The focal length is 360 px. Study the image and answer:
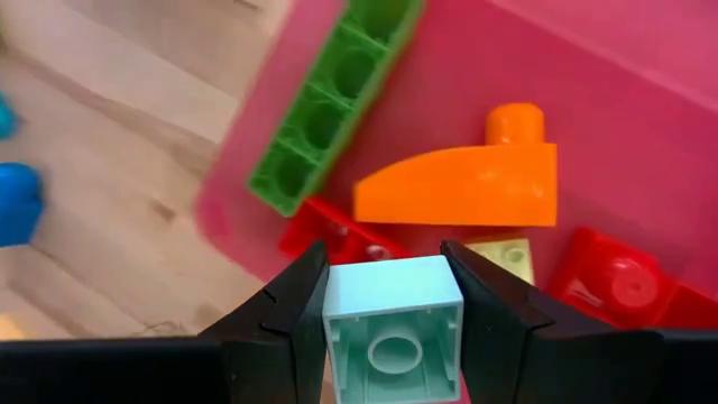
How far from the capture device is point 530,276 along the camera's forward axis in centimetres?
18.0

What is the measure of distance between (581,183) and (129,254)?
294 millimetres

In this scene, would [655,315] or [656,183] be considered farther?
[656,183]

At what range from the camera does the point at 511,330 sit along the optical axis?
0.064 m

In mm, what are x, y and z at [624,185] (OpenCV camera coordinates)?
(140, -8, 189)

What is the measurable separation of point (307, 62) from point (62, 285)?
0.251m

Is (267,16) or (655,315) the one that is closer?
(655,315)

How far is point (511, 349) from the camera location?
6.5 centimetres

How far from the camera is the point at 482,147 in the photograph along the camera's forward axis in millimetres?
170

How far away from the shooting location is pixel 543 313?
6.4cm

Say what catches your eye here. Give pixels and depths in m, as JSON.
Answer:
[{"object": "pale teal block", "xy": [394, 320], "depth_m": 0.086}]

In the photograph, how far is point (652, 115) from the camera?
184mm

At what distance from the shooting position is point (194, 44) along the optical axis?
23.5cm

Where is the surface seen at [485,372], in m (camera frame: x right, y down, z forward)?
(0.027, 0.036, 0.075)

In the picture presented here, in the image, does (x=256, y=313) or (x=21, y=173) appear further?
(x=21, y=173)

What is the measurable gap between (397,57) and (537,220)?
11.6 cm

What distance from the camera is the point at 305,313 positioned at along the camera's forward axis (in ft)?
0.224

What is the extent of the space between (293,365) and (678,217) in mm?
215
